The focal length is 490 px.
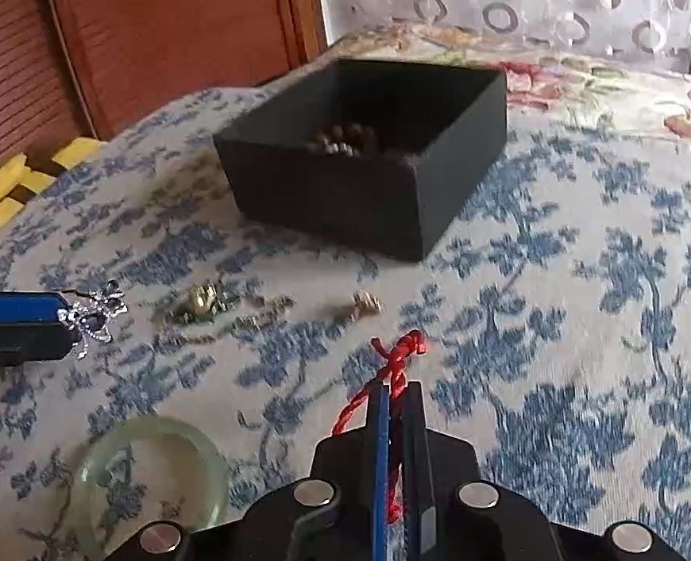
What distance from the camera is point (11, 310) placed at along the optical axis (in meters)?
0.184

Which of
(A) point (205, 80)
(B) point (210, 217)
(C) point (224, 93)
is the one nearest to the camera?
(B) point (210, 217)

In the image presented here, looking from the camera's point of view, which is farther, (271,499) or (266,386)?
(266,386)

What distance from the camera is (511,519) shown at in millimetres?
71

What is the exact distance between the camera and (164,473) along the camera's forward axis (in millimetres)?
178

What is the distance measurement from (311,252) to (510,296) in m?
0.107

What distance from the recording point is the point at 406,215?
0.220m

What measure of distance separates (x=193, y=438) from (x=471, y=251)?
0.518 ft

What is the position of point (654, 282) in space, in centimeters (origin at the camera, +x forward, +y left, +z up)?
(19.9, -14.6, -0.1)

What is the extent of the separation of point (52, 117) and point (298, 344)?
3.085ft

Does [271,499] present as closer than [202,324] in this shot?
Yes

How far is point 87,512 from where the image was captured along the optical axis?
16.8 cm

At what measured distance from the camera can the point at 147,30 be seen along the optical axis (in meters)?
0.953

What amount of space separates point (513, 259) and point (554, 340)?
5.3cm

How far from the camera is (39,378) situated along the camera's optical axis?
22.9 cm

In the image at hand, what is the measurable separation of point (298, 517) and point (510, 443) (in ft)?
0.367

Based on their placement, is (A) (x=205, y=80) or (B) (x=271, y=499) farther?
(A) (x=205, y=80)

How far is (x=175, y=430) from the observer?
0.192 metres

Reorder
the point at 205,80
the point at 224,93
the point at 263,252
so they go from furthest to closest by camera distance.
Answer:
the point at 205,80 → the point at 224,93 → the point at 263,252

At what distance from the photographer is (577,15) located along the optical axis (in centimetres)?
166.2

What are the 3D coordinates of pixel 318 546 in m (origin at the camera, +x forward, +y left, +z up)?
(0.073, 0.005, -0.044)

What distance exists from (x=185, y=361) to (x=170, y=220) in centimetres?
12.9

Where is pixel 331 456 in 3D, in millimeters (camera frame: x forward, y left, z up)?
(94, 3, -35)
